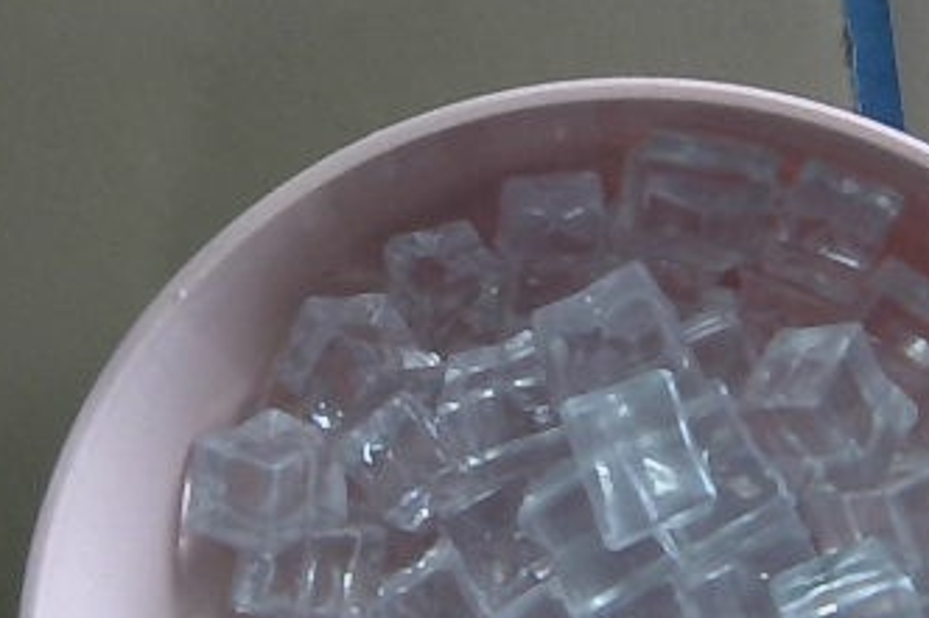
Q1. Please work out how wide the ice seen at column 261, row 479 is.
Options: 3.1 centimeters | 6.8 centimeters
A1. 3.1 centimeters

Q2. Guess how far the ice seen at column 261, row 479 is from the lens.
Options: 97.3 centimeters | 49.4 centimeters | 25.0 centimeters
A2. 25.0 centimeters

